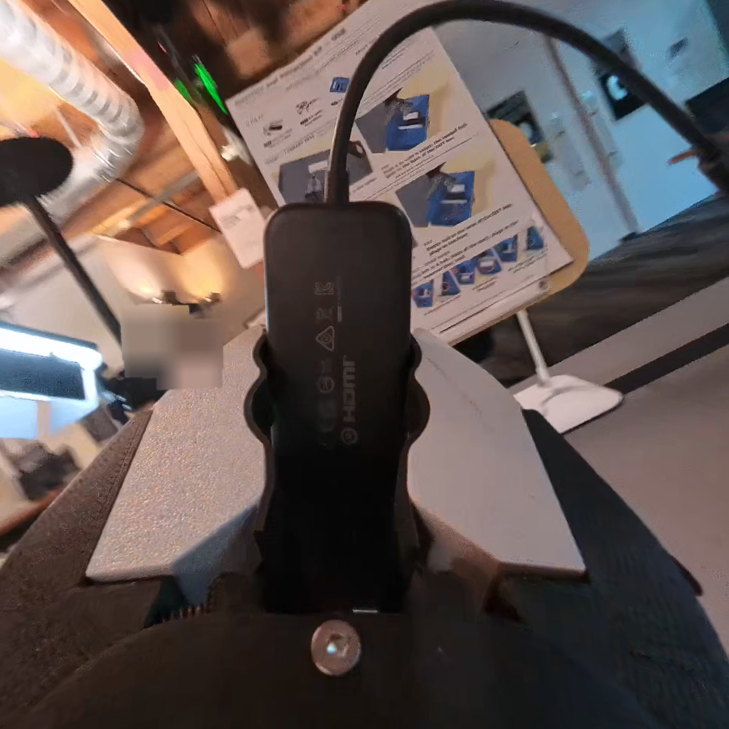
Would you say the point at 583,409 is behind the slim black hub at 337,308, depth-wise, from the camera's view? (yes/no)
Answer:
Yes
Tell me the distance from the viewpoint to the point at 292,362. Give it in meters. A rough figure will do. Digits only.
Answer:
0.11
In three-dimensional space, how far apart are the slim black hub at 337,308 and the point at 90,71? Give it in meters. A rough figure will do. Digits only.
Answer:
2.99
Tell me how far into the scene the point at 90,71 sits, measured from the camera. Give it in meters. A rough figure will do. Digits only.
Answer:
2.17
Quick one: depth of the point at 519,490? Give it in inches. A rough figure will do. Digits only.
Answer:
3
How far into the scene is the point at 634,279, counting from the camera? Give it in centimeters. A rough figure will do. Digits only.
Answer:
331
